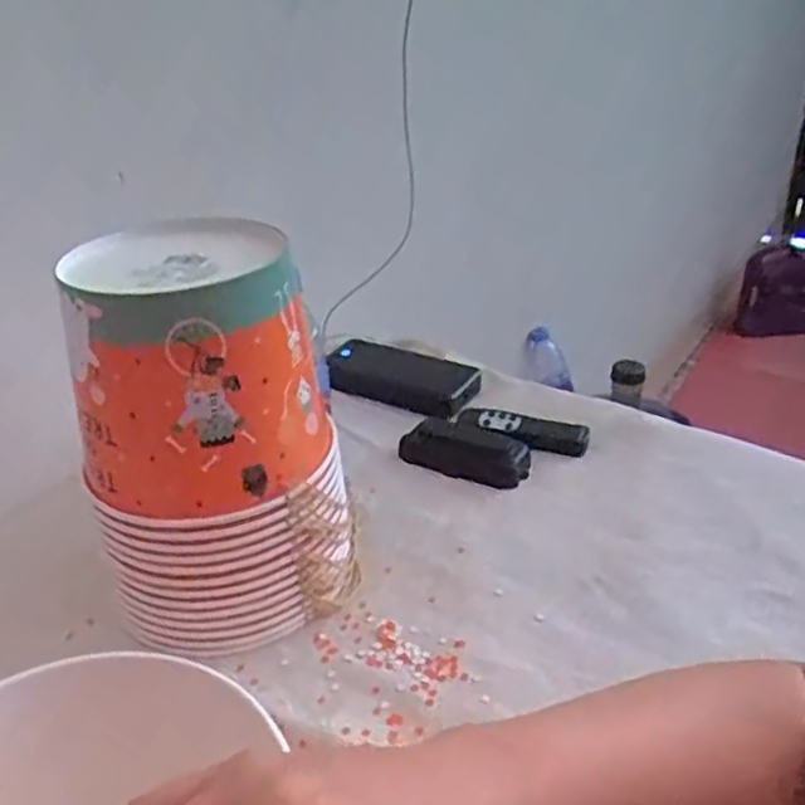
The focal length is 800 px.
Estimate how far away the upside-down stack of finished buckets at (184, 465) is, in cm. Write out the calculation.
Edge pixels: (154, 224), (255, 646)
True size ≈ 27.5 cm
Size in the image = √((255 - 154)² + (646 - 224)²) = 434 px
Depth = focal length × true size / size in the image = 800 × 27.5 / 434 = 50.7 cm
